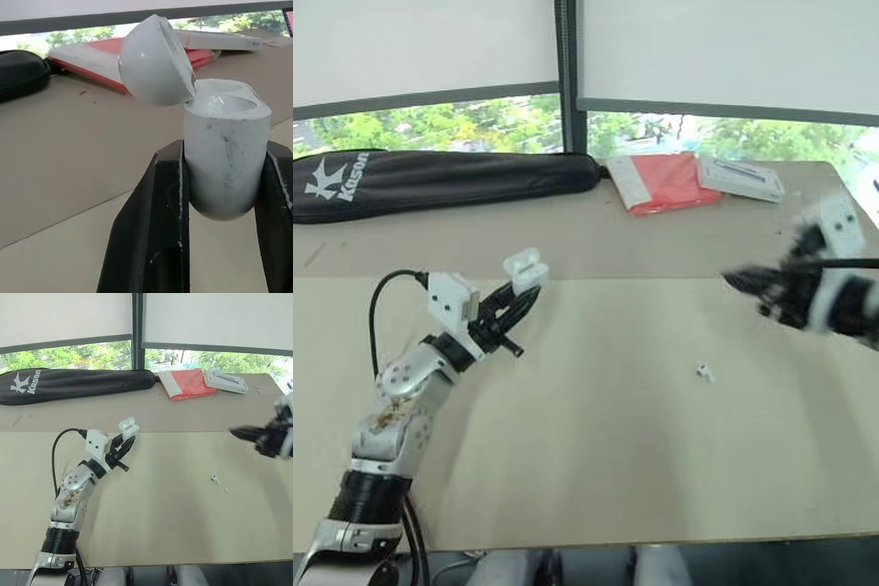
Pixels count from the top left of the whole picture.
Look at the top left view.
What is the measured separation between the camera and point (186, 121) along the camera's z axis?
0.260 feet

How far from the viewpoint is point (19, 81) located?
1.416 feet

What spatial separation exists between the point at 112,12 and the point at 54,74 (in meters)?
0.376

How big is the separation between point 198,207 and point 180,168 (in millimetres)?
13

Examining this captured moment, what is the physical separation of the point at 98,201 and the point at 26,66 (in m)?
0.286

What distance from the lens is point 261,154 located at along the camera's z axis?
7.5 centimetres

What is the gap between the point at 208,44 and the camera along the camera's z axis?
54.7cm

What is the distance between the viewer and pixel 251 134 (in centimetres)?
7.1

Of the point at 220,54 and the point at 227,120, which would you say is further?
the point at 220,54

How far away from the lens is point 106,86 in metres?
0.457

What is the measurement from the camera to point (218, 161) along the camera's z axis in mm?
74

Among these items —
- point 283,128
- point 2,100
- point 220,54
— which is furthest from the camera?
point 220,54

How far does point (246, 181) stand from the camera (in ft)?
0.247

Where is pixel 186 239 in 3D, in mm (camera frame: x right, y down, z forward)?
(8, 17, 63)

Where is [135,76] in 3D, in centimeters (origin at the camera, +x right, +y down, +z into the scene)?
(-0.3, -1.7, 7.9)

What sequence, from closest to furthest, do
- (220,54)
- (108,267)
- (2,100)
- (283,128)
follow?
(108,267)
(283,128)
(2,100)
(220,54)

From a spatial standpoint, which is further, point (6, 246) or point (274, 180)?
point (6, 246)

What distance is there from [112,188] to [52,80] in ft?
1.008

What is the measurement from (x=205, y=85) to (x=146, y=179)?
1.19 inches

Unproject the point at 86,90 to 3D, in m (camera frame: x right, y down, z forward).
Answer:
(-0.076, -0.073, 0.442)

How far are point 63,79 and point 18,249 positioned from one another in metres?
0.341

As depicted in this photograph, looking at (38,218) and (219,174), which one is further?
(38,218)

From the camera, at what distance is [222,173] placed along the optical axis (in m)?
0.074
